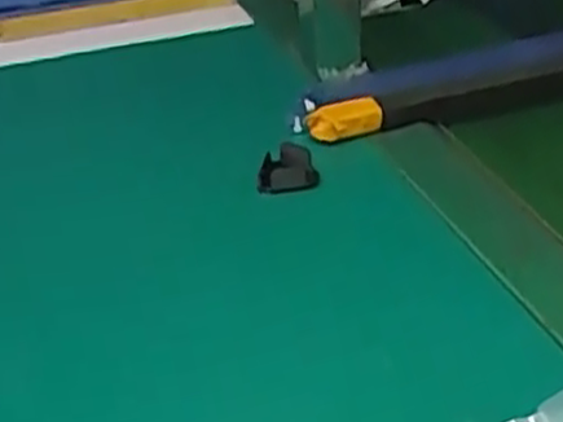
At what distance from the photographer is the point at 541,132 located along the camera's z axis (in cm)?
72.3

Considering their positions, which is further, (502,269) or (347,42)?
(347,42)

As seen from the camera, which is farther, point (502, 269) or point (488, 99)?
point (488, 99)

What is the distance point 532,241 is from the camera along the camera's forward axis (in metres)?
0.546

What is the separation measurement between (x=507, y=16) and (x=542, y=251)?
504mm

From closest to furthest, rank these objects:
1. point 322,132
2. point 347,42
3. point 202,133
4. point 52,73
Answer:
point 322,132 → point 347,42 → point 52,73 → point 202,133

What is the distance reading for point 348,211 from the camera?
60.6cm

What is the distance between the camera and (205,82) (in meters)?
0.850

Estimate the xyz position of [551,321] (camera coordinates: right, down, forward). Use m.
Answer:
(0.154, 0.063, 0.503)

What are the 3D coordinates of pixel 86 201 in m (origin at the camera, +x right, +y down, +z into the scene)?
(-0.213, -0.010, 0.991)

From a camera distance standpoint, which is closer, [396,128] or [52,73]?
[396,128]

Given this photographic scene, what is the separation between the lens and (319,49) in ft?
2.337

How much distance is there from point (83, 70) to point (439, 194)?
347 millimetres

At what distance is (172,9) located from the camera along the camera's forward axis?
817 millimetres

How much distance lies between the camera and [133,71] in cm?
79.1

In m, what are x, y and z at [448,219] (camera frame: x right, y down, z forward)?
(0.109, 0.006, 0.581)

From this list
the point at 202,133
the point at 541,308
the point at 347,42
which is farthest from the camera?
the point at 202,133

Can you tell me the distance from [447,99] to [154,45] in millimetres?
276

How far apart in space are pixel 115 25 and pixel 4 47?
3.95 inches

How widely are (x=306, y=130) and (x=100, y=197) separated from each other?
1.361 ft

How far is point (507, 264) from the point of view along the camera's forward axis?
550mm

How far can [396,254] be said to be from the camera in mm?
603

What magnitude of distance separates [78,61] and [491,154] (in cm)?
35.3
